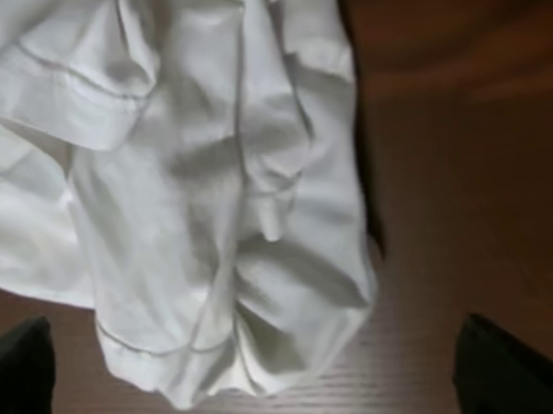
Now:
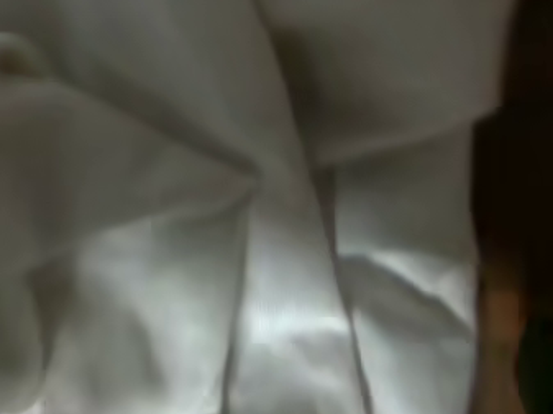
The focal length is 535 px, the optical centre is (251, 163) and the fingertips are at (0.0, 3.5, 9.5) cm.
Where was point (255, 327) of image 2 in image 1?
[249, 91]
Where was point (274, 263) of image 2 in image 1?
[256, 54]
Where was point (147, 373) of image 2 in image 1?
[202, 101]
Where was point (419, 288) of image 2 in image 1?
[322, 75]
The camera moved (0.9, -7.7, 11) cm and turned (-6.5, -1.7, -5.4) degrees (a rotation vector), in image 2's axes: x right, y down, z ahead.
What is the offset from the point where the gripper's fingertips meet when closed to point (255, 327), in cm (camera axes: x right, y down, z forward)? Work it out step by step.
In image 1: (249, 91)
Lens distortion: small
With the camera's turn undone = (249, 91) rotated by (6.5, 1.7, 5.4) degrees = (275, 29)
Shift in y = 29 - 327 = -298 px
Pixels from centre = 29 - 163 = -134 px
Depth = (focal length * move down - pixels from centre * move ahead) / shift = (535 * (-7.7) - (-134) * 11) / (-298) = (-4119.5 - (-1474)) / (-298) = -2645.5 / (-298) = 8.9 cm
Right of the camera = (x - centre x) * depth / focal length = (255 - 251) * 8.9 / 535 = 0.1 cm
Down from the camera = (y - centre y) * depth / focal length = (327 - 163) * 8.9 / 535 = 2.7 cm
From the fingertips = (right, down, depth) - fingertips = (0.1, 2.7, 8.9) - (0.0, 3.5, 9.5) = (0.1, -0.8, -0.6) cm
Between the fingers? yes
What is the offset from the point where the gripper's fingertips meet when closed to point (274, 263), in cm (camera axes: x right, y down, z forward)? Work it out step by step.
In image 1: (256, 54)
Lens distortion: small
With the camera's turn undone = (256, 54) rotated by (6.5, 1.7, 5.4) degrees = (286, -9)
Shift in y = -9 - 263 = -272 px
Pixels from centre = -9 - 163 = -172 px
Depth = (focal length * move down - pixels from centre * move ahead) / shift = (535 * (-7.7) - (-172) * 11) / (-272) = (-4119.5 - (-1892)) / (-272) = -2227.5 / (-272) = 8.2 cm
Right of the camera = (x - centre x) * depth / focal length = (274 - 251) * 8.2 / 535 = 0.4 cm
Down from the camera = (y - centre y) * depth / focal length = (263 - 163) * 8.2 / 535 = 1.5 cm
From the fingertips = (right, down, depth) - fingertips = (0.4, 1.5, 8.2) - (0.0, 3.5, 9.5) = (0.4, -2.0, -1.3) cm
Between the fingers? no
